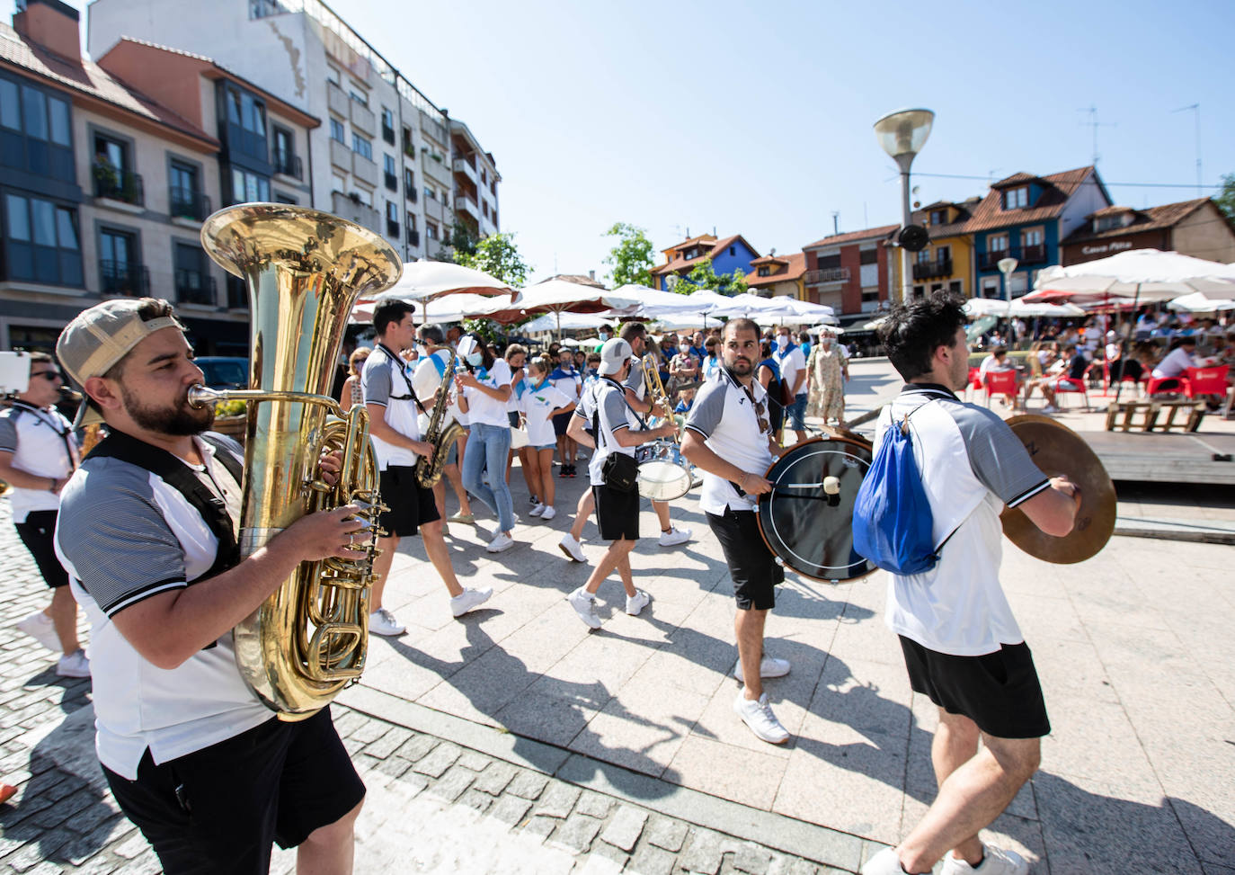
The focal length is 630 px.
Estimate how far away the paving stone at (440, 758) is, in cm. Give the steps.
Opposite edges: (413, 770), (462, 749)
True size ≈ 24.7 cm
Apparent size = sqrt((462 - 413)^2 + (770 - 749)^2) = 53 px
Depth = focal length * true size / apparent size = 630 * 24.7 / 53 = 293.6 cm
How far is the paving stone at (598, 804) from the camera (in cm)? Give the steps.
Opposite edges: (580, 791), (615, 802)
True size ≈ 15.0 cm
Apparent size = sqrt((615 - 580)^2 + (802 - 791)^2) = 37 px
Depth = focal length * true size / apparent size = 630 * 15.0 / 37 = 255.4 cm
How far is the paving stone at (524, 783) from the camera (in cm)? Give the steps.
Opposite edges: (511, 780), (542, 793)
True size ≈ 14.5 cm
Apparent size = sqrt((542 - 511)^2 + (793 - 780)^2) = 34 px
Depth = focal length * true size / apparent size = 630 * 14.5 / 34 = 268.7 cm
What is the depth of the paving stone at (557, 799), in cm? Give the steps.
Opposite edges: (567, 783), (548, 816)
True size ≈ 15.8 cm
Apparent size = sqrt((567 - 548)^2 + (816 - 783)^2) = 38 px
Depth = focal length * true size / apparent size = 630 * 15.8 / 38 = 261.9 cm
